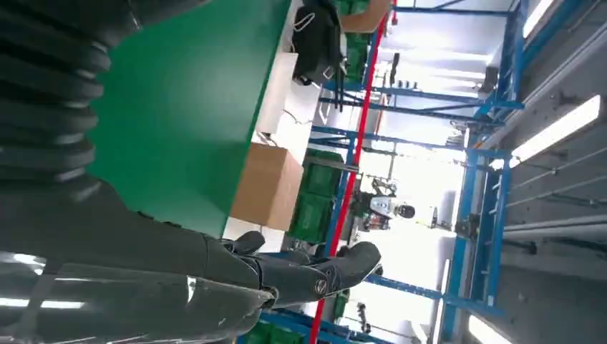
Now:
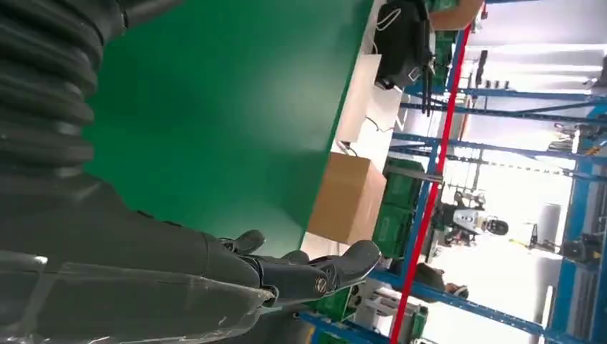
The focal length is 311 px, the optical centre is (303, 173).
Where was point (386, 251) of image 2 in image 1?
[311, 238]
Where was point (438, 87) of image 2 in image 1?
[355, 85]
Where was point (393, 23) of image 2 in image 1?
[308, 25]
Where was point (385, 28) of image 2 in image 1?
[301, 29]
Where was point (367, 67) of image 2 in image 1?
[285, 64]
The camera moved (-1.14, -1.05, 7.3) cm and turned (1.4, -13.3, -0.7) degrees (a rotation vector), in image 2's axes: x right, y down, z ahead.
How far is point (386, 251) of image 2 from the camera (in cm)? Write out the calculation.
Same point in image 1: (311, 238)
Lens distortion: small
Without the rotation = (311, 238) rotated by (-1.4, 13.3, 0.7) degrees = (384, 249)
Disparity in x = 384 - 386 = -2 px, too small to triangulate
Depth: about 241.1 cm
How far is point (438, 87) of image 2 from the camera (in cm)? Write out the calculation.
Same point in image 1: (355, 85)
Lens distortion: small
Without the rotation = (355, 85) rotated by (-1.4, 13.3, 0.7) degrees = (434, 88)
Disparity in x = 434 - 438 = -4 px, too small to triangulate
Depth: about 270.3 cm
